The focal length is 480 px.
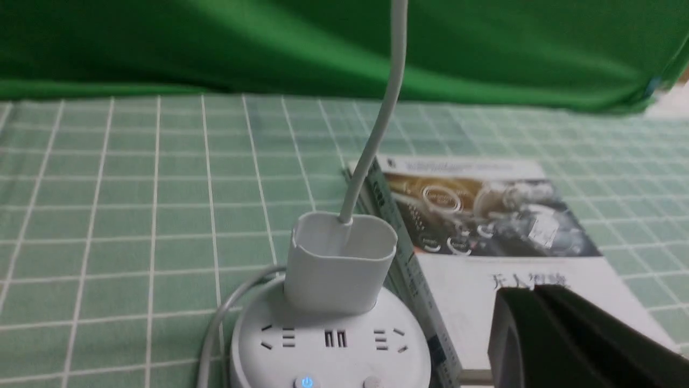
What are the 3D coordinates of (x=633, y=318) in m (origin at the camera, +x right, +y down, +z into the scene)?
(0.229, 0.094, 0.389)

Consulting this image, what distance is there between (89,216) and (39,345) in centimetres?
12.3

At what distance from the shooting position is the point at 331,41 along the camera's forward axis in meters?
0.606

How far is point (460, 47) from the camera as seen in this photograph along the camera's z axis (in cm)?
65.2

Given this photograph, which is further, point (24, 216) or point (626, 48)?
point (626, 48)

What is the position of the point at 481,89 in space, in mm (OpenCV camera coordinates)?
(194, -160, 702)

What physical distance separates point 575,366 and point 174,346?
30.1 cm

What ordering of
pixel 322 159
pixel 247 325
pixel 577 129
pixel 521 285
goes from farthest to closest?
1. pixel 577 129
2. pixel 322 159
3. pixel 521 285
4. pixel 247 325

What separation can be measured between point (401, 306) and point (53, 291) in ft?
0.818

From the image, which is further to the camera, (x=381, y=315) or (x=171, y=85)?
(x=171, y=85)

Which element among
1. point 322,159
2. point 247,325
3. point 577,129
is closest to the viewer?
point 247,325

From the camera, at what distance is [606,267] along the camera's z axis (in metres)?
0.435

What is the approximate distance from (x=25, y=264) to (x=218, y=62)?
0.314 metres

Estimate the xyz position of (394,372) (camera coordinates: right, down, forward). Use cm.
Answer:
(3.1, 11.1, 31.3)

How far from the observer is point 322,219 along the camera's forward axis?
329mm

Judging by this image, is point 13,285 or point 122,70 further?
point 122,70

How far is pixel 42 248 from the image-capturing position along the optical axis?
14.72 inches

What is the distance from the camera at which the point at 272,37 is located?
1.888ft

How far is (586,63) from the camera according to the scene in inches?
28.53

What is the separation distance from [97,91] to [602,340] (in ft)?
1.868

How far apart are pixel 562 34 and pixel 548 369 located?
0.697 metres

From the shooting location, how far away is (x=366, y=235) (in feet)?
1.102

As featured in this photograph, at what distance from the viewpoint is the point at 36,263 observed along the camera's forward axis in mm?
363
